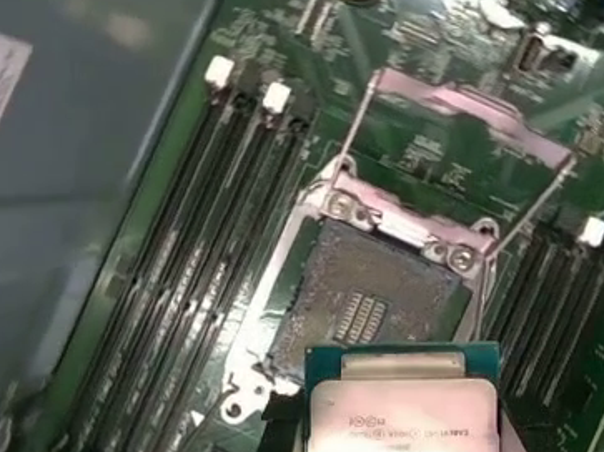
distance from camera to the open motherboard socket at (x=366, y=301)? Answer: ~235 millimetres
How far into the scene is the cpu at (x=401, y=436), counting from the camera? Answer: ~145 millimetres
what's the real distance the spot at pixel (x=22, y=138) to the cpu at (x=401, y=436) Answer: ~107 millimetres
